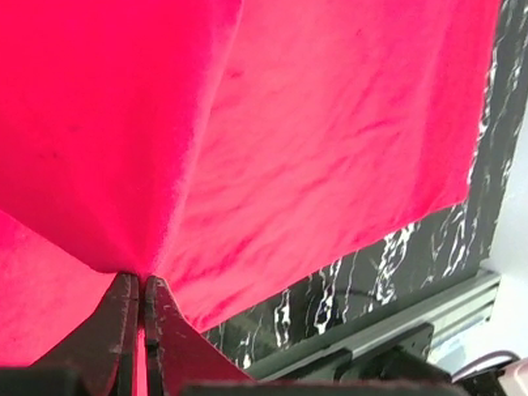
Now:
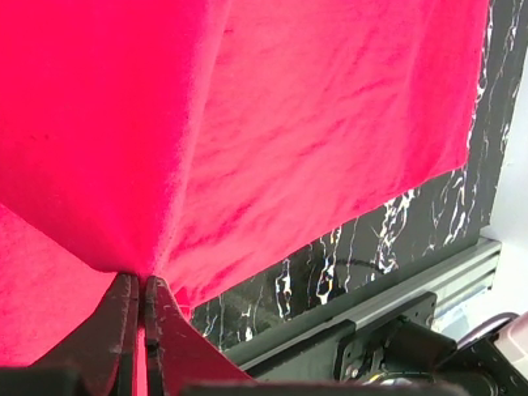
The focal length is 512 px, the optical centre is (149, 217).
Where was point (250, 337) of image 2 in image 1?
[248, 365]
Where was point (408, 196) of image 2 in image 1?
[408, 230]
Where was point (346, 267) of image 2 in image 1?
[345, 297]
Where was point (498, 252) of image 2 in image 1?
[497, 284]
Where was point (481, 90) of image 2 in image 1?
[483, 128]
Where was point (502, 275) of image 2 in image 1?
[500, 307]
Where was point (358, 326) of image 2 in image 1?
[355, 354]
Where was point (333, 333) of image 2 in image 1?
[330, 362]
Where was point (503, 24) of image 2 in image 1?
[507, 65]
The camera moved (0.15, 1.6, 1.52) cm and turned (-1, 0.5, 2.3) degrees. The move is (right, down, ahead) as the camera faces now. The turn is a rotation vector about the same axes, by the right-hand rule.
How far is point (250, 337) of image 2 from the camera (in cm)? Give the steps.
Match in image 1: (248, 365)
Lens distortion: small
Without the rotation = (248, 365) rotated by (1, -0.5, -2.3) degrees = (249, 351)
Disparity in y = 351 − 337 = 14 px
Pixels from centre = 351 − 217 = 134 px
Depth = (focal length × move down − pixels from centre × move ahead) ÷ disparity = (512 × 1.6 − 134 × 1.52) ÷ 14 = (819.2 − 203.68) ÷ 14 = 615.52 ÷ 14 = 44.0 cm
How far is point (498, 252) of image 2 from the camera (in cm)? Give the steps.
Match in image 1: (497, 284)
Lens distortion: small
Without the rotation = (497, 284) rotated by (1, -0.5, -2.3) degrees = (492, 261)
Disparity in y = 261 − 252 = 9 px, too small to triangulate
Depth ≈ 76.1 cm
